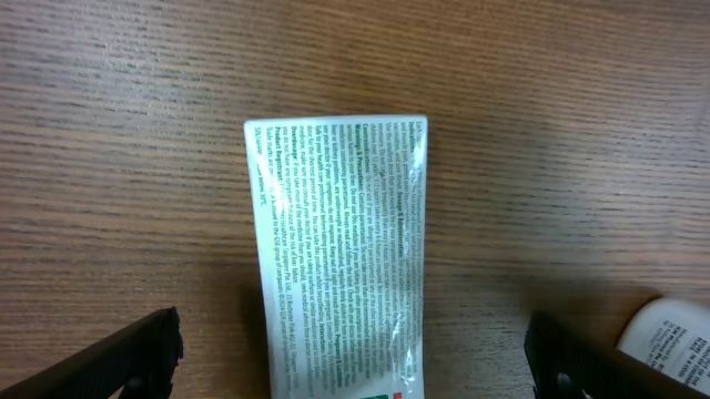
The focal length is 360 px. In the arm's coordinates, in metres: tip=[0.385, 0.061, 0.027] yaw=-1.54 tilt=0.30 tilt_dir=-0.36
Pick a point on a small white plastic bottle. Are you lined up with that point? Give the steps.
Small white plastic bottle: pixel (663, 339)
Where the gripper would land: (348, 308)
Gap right in the image ~ 0.125 m
Gap up in the image ~ -0.027 m
Image right, in the arm's axes = (cos(yaw), sin(yaw)) = (cos(-1.54), sin(-1.54)) = (0.031, -1.000)
Image up, in the arm's axes = (-sin(yaw), cos(yaw)) = (1.000, 0.031)
Move = gap right * image right + gap up * image up = 0.125 * (0.031, -1.000) + (-0.027) * (1.000, 0.031) = (-0.023, -0.126) m
Goal = tip + move = (0.385, 0.061) + (-0.023, -0.126) = (0.362, -0.065) m
Distance to move = sqrt((-0.023)**2 + (-0.126)**2) = 0.128 m
Lined up (within 0.02 m)? 0.128 >= 0.02, so no
